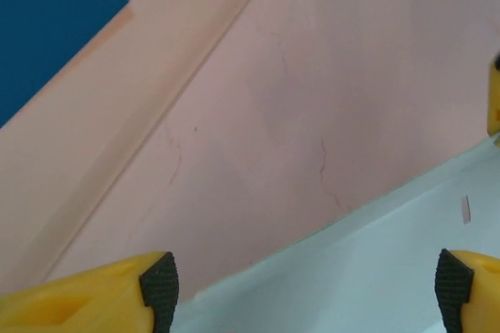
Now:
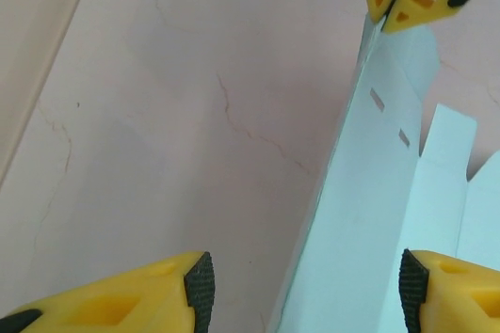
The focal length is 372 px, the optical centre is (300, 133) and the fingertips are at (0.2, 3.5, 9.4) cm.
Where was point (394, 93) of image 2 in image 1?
[489, 213]
